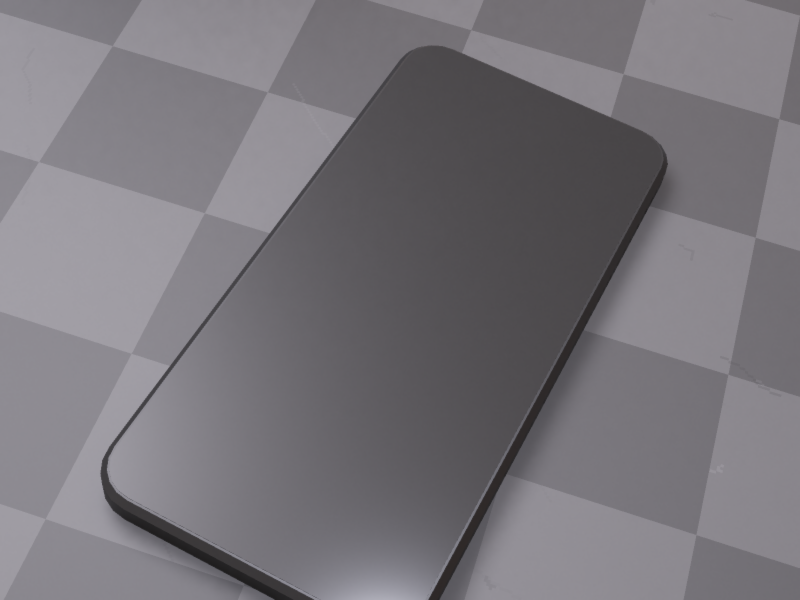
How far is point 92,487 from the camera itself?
0.296m

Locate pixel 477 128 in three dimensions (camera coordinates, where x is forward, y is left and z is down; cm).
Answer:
(35.7, -2.0, -4.4)

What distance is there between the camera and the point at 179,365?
306 mm

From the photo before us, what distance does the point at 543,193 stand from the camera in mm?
346

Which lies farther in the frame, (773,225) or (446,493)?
(773,225)

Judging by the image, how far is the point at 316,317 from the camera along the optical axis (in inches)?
12.50

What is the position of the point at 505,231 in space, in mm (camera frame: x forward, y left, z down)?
(338, -26, -17)

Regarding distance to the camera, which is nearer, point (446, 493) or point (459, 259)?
point (446, 493)

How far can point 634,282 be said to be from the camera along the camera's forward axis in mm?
343

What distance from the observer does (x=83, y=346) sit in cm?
31.7

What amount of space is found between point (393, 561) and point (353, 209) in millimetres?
93

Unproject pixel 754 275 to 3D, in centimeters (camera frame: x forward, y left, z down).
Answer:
(34.8, -9.0, -0.6)

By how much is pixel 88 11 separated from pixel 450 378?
6.04 inches

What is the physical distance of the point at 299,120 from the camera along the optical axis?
0.363 metres

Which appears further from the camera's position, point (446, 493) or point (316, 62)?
point (316, 62)

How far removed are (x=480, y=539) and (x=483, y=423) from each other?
26 millimetres

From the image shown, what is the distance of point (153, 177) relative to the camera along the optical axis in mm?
347

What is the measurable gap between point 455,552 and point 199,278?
0.308ft

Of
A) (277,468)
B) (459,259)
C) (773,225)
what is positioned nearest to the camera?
(277,468)

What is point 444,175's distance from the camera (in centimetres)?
34.6

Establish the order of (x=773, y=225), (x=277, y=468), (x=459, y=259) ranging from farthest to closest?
1. (x=773, y=225)
2. (x=459, y=259)
3. (x=277, y=468)

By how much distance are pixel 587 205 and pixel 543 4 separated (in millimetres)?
82

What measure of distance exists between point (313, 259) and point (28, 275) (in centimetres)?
6.8
